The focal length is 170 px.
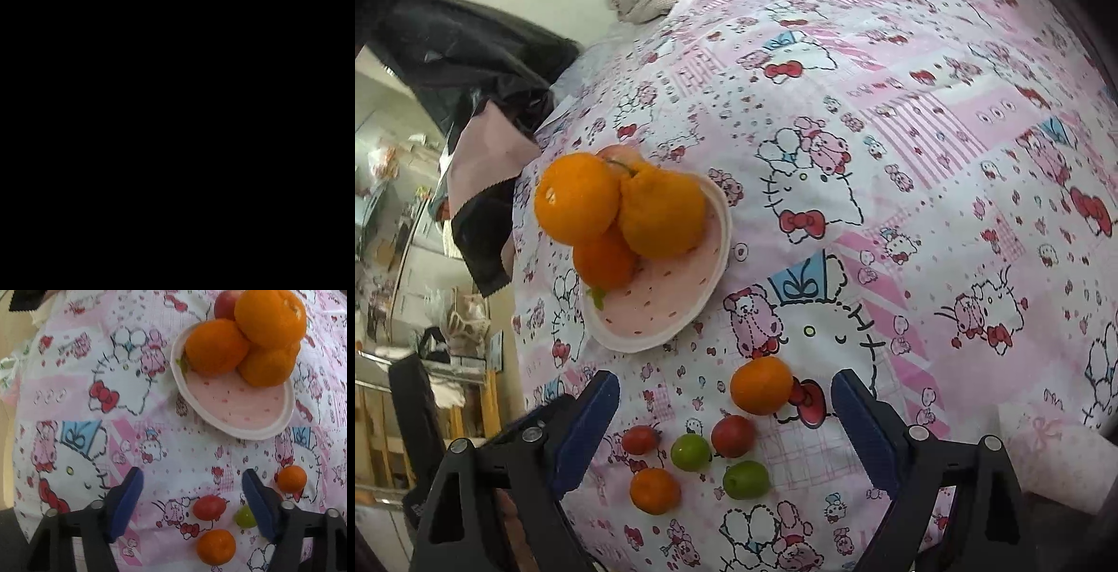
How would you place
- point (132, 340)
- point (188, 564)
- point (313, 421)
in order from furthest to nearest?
point (313, 421), point (132, 340), point (188, 564)

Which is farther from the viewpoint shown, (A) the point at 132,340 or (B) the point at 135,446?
(A) the point at 132,340

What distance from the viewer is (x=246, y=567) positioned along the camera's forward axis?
0.526 feet

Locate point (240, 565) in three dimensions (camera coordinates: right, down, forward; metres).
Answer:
(0.082, 0.181, 0.161)

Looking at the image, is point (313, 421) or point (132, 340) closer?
point (132, 340)

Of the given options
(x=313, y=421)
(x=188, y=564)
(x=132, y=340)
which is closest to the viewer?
(x=188, y=564)

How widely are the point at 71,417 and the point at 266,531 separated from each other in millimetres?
207

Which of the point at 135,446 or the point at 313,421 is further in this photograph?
the point at 313,421

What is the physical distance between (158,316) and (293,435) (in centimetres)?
29.1

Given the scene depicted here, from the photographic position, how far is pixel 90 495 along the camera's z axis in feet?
0.52

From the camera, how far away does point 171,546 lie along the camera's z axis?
0.16m

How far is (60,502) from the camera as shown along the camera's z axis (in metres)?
0.15

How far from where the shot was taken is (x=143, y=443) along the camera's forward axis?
0.594 ft

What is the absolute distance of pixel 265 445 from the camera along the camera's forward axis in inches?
8.34

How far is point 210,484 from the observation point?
0.19m

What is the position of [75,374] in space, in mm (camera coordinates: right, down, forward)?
(-127, -70, 185)

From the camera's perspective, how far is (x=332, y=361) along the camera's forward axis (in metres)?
0.28

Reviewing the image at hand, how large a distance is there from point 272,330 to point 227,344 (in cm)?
5.7

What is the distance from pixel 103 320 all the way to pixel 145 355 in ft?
0.33

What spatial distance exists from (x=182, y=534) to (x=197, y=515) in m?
0.03

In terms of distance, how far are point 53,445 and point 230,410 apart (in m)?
0.22

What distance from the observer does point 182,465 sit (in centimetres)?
18.6

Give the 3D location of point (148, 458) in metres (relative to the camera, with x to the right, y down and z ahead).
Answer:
(-0.027, 0.028, 0.179)
